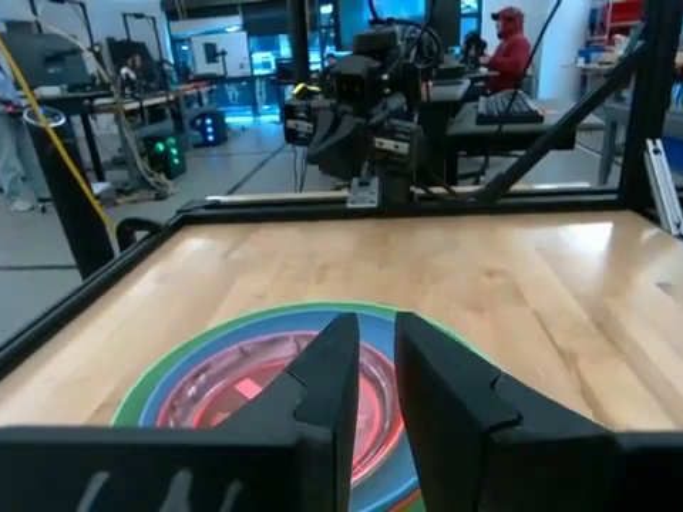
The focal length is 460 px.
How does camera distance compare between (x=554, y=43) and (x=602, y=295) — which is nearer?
(x=602, y=295)

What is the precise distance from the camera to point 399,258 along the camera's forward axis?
600 mm

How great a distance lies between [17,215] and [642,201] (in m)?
5.03

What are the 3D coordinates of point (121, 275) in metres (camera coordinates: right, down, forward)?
(-0.291, 0.026, 0.602)

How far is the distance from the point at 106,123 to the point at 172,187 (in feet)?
3.48

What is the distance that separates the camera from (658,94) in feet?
2.11

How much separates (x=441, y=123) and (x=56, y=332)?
95.7 centimetres

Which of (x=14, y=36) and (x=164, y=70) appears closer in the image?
(x=14, y=36)

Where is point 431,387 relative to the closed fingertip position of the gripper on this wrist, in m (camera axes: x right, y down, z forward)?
(0.007, 0.002, -0.033)

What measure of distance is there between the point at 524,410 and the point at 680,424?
0.33m

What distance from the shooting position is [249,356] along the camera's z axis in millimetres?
341

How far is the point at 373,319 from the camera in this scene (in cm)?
36.3

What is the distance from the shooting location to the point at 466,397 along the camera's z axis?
6.6 cm

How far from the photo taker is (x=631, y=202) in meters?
0.71

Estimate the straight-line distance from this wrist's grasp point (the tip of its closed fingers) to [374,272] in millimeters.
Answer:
459

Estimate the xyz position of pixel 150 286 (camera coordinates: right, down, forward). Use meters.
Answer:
(-0.239, 0.038, 0.570)

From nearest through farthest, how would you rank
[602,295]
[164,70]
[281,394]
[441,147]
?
[281,394] < [602,295] < [441,147] < [164,70]

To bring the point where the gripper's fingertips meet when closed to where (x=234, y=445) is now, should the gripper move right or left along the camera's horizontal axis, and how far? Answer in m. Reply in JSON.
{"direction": "left", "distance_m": 0.016}

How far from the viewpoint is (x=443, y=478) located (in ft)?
0.24

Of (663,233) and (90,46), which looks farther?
(90,46)

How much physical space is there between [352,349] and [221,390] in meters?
0.25

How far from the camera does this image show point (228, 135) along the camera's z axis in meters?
5.77

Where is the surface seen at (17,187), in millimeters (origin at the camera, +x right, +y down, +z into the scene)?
(-3206, -682, 4471)

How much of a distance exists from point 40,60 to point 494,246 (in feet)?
15.94

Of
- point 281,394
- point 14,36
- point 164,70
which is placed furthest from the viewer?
point 164,70

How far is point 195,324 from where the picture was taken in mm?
475

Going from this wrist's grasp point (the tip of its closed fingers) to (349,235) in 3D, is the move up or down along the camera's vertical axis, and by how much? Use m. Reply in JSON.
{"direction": "up", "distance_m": 0.051}
